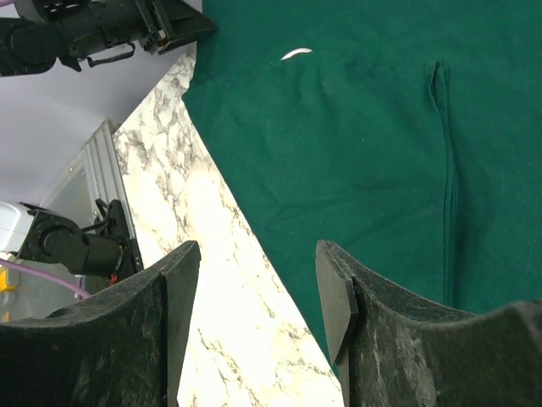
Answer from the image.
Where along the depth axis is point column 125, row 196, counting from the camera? Roughly 56.3cm from the viewpoint.
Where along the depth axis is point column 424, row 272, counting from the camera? Roughly 24.3cm from the viewpoint.
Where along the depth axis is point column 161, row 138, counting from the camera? Roughly 54.3cm from the viewpoint.
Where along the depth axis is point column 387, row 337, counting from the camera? Roughly 6.3cm from the viewpoint.
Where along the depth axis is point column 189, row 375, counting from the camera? Roughly 40.0cm from the viewpoint.
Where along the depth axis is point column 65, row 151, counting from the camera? Roughly 68.0cm from the viewpoint.
